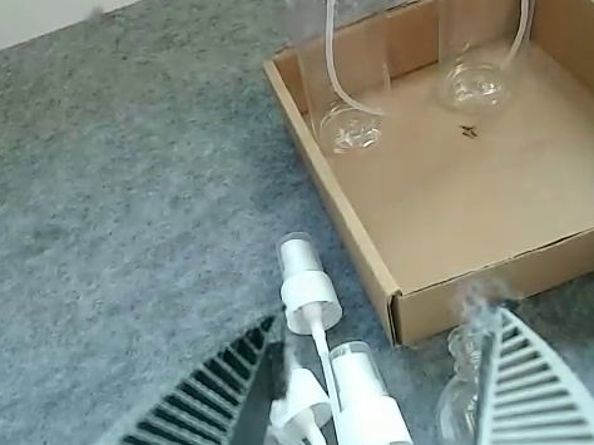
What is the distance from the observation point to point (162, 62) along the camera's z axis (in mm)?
372

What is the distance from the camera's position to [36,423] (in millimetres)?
236

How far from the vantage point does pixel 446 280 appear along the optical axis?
7.56 inches

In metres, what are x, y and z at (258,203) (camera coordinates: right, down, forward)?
(-0.019, -0.009, 0.283)

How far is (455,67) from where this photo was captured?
1.021 ft

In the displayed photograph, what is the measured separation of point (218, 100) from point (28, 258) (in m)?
0.136

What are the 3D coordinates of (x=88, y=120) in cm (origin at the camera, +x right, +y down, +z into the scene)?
(-12.7, -6.2, 35.0)

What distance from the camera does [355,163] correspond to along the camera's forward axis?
0.285m

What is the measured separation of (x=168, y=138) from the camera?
0.326m

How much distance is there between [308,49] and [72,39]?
0.235 m

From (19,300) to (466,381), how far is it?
0.690 feet

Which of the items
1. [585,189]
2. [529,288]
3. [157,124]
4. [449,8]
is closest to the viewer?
[529,288]

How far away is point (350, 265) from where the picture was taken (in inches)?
9.91

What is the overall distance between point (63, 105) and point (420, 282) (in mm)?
256

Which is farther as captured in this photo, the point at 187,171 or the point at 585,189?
the point at 187,171

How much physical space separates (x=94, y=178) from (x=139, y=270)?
2.95 inches

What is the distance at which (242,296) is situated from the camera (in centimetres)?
25.3

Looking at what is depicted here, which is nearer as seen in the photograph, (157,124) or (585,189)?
(585,189)

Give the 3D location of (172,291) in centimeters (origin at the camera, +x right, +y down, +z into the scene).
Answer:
(-5.8, 3.2, 26.2)

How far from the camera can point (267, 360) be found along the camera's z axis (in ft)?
0.397

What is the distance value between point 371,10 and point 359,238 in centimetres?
9.9

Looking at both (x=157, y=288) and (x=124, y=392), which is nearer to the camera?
(x=124, y=392)

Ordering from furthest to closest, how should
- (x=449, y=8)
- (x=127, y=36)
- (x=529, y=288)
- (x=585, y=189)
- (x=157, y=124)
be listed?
(x=127, y=36), (x=157, y=124), (x=449, y=8), (x=585, y=189), (x=529, y=288)
